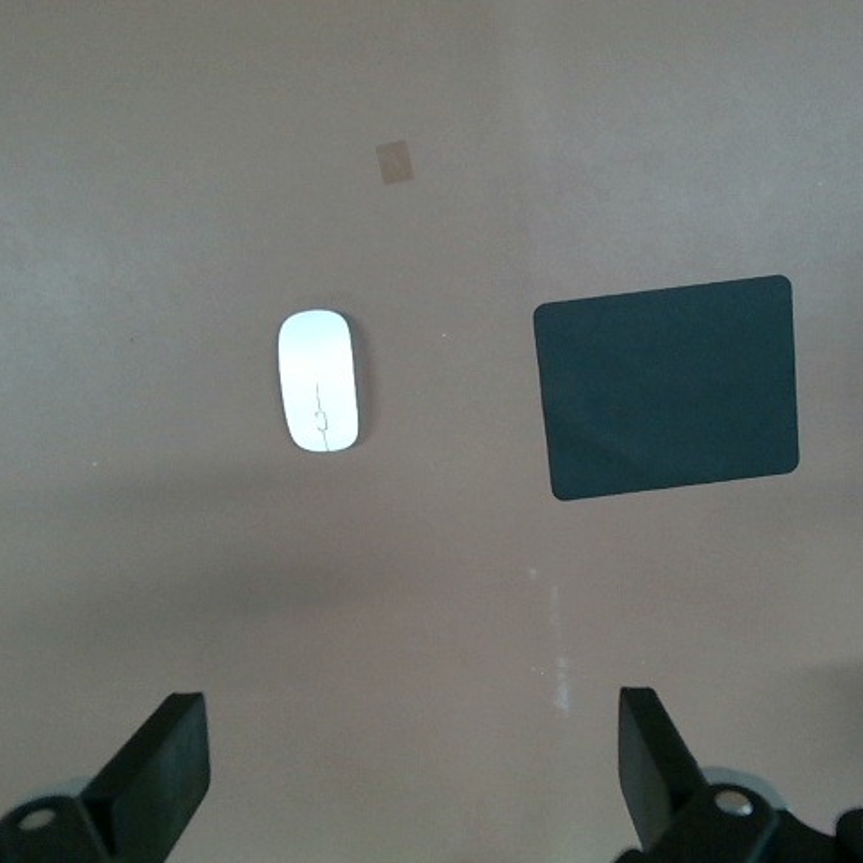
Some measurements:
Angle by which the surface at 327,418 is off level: 7 deg
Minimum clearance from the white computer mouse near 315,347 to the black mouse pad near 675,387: 5.7 inches
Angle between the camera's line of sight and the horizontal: 80 deg
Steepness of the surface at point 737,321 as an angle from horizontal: 0 deg
